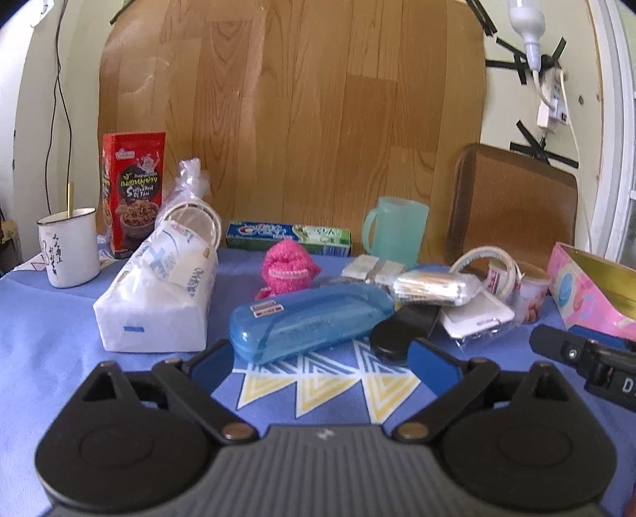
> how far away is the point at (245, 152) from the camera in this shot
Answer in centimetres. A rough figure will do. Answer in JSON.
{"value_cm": 47}
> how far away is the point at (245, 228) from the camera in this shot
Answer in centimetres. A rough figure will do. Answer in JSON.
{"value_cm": 46}
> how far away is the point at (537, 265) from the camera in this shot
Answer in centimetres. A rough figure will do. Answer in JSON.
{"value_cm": 52}
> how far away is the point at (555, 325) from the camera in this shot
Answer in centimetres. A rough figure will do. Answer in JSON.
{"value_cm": 28}
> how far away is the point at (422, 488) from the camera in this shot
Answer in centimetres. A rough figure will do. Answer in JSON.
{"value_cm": 4}
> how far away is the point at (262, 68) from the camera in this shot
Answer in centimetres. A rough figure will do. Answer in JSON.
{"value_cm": 41}
